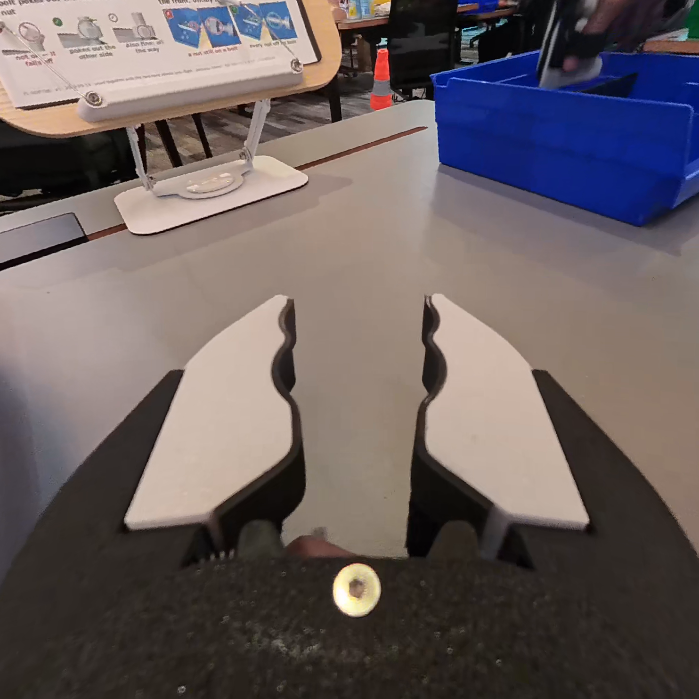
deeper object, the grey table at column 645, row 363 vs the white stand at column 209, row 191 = white stand
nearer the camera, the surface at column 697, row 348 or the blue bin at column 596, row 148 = surface at column 697, row 348
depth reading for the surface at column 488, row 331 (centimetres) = 10.4
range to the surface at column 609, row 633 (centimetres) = 4.6
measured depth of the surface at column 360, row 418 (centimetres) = 22.0
